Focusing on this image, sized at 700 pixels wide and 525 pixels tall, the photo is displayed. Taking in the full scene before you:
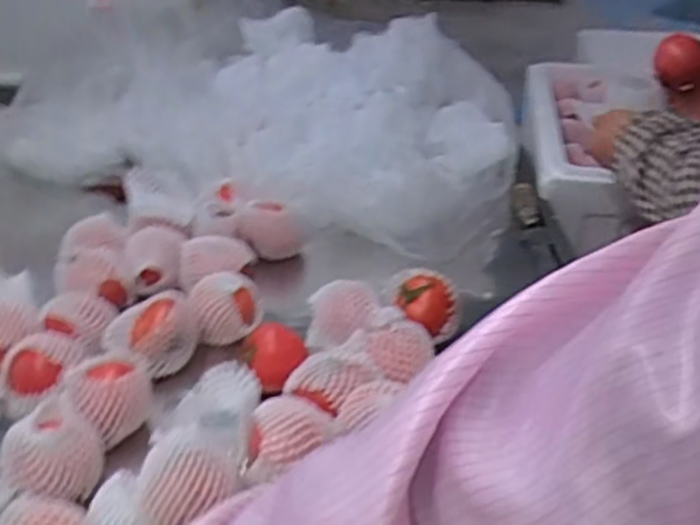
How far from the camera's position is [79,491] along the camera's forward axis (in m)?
0.59

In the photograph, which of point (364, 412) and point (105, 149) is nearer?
point (364, 412)

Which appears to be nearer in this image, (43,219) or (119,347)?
(119,347)

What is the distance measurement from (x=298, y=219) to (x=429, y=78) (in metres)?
0.27

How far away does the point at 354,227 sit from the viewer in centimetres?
90.5

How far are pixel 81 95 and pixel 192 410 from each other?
0.54 m

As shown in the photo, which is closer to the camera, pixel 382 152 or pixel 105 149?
pixel 382 152

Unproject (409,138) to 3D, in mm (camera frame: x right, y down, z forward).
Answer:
(70, -146, 903)

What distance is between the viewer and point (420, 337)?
0.72 meters

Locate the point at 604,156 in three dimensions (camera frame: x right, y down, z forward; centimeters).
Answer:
(29.1, -12.1, 87.1)

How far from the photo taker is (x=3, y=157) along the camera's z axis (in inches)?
41.38

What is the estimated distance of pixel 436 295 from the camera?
762 mm

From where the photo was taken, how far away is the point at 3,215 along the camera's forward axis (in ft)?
3.58

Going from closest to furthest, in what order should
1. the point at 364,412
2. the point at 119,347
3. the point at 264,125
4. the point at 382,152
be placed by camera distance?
the point at 364,412, the point at 119,347, the point at 382,152, the point at 264,125

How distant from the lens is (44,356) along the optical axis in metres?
0.68

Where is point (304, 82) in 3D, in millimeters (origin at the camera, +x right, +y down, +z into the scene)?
(-60, -235, 1000)

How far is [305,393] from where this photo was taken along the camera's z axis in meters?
0.66

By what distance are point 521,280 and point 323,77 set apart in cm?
36.8

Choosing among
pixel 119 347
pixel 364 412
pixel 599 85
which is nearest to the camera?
pixel 364 412

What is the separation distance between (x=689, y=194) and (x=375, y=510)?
51.5cm

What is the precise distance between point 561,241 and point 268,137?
0.40 metres

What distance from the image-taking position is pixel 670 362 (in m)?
0.24

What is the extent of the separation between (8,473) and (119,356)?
0.14m
